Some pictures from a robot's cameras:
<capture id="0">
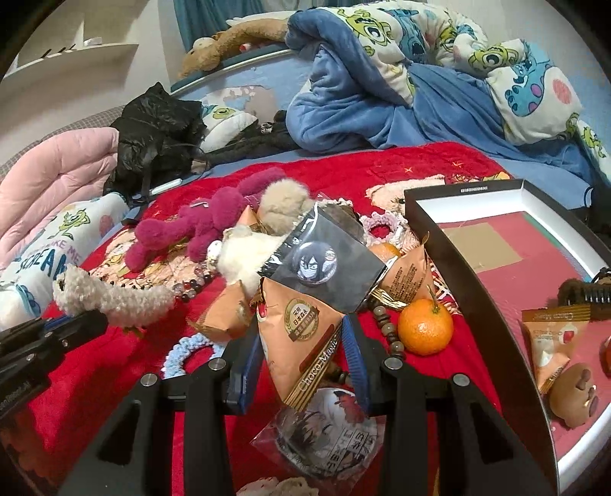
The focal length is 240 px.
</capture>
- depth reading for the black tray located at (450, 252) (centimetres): 15.6
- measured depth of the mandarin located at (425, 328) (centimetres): 12.7
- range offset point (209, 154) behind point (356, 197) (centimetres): 52.5
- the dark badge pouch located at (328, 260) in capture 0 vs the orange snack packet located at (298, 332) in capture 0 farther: dark badge pouch
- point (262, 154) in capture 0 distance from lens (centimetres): 80.3
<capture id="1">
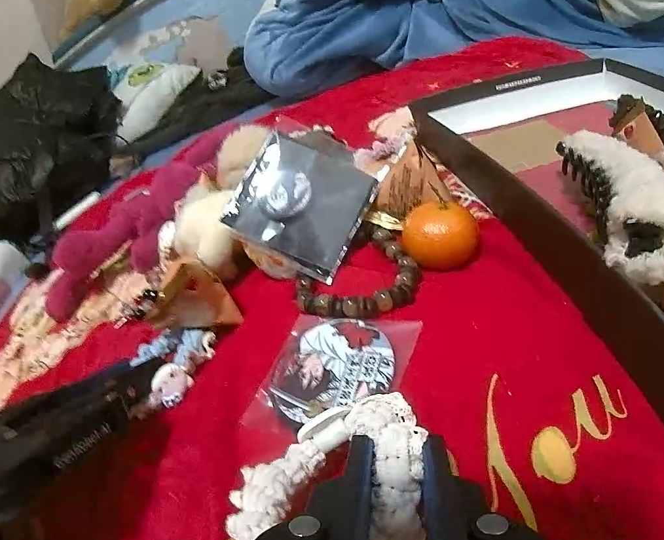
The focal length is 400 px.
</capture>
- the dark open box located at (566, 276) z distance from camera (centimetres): 14.8
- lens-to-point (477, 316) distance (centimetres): 16.5
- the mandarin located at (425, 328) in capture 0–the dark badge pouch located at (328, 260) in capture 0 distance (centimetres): 7.9
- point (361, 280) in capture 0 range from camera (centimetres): 16.2
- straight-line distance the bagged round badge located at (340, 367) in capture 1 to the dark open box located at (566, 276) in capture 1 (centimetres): 10.3
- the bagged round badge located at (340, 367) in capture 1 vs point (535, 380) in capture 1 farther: bagged round badge located at (340, 367) in capture 1
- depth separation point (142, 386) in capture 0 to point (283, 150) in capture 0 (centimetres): 73.3
